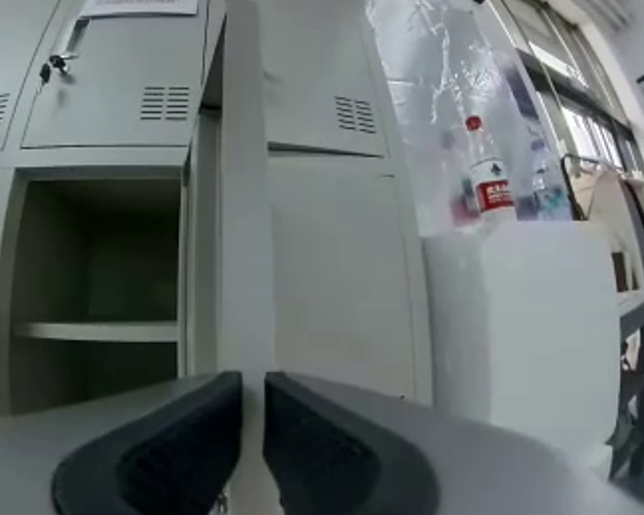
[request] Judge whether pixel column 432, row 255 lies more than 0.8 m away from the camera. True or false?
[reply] false
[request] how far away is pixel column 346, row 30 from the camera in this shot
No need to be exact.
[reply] 49 cm
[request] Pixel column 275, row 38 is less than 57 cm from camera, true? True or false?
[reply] true
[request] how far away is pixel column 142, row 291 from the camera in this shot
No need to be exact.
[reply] 65 cm
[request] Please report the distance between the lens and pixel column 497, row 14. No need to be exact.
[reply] 171 cm
